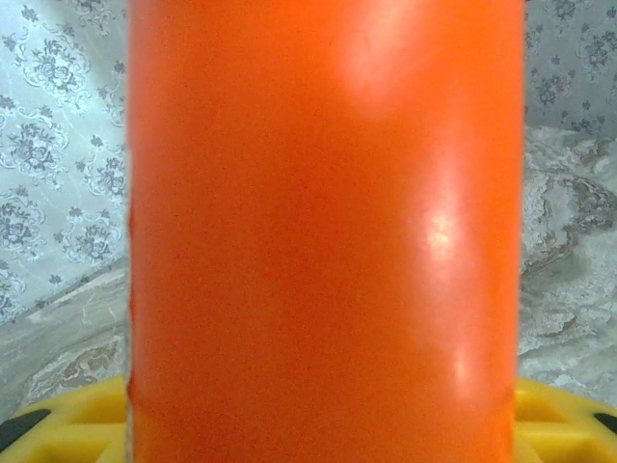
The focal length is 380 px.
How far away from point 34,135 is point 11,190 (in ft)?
0.207

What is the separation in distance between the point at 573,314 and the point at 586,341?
2.7 centimetres

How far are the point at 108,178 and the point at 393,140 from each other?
0.487m

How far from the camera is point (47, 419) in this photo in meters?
0.060

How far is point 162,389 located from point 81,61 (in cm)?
46.3

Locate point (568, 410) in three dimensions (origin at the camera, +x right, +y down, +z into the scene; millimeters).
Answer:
(42, 29, 62)

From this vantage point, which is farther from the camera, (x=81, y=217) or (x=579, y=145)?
(x=579, y=145)

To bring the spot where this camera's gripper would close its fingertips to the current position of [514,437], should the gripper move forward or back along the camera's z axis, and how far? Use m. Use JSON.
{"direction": "back", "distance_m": 0.038}

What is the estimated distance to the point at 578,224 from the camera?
15.77 inches

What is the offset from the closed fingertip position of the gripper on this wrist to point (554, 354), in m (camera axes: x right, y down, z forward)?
(0.186, 0.060, 0.197)

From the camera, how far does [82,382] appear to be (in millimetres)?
342

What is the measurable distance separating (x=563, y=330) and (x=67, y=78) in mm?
531

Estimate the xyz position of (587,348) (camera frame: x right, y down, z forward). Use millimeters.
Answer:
(212, 90, 289)

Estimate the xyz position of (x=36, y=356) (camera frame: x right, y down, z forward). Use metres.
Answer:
(-0.279, 0.125, 0.377)

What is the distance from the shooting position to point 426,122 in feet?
0.149

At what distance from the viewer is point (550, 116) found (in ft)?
2.091

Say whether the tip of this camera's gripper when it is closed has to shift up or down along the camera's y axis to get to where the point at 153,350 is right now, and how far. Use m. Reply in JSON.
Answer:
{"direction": "up", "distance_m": 0.019}

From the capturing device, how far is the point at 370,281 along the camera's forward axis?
0.152ft

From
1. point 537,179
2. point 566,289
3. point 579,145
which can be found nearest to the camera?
point 566,289

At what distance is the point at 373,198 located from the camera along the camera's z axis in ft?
0.150

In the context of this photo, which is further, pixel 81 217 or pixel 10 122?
pixel 81 217

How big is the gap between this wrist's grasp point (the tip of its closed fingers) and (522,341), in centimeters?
27.5

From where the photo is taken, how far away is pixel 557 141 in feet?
1.799

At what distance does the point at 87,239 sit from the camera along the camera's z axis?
0.461 m

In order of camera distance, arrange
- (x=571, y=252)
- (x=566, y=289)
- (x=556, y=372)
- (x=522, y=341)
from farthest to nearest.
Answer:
(x=571, y=252) > (x=566, y=289) > (x=522, y=341) > (x=556, y=372)

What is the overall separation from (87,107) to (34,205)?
0.405 feet

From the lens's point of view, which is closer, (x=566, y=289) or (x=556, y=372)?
(x=556, y=372)
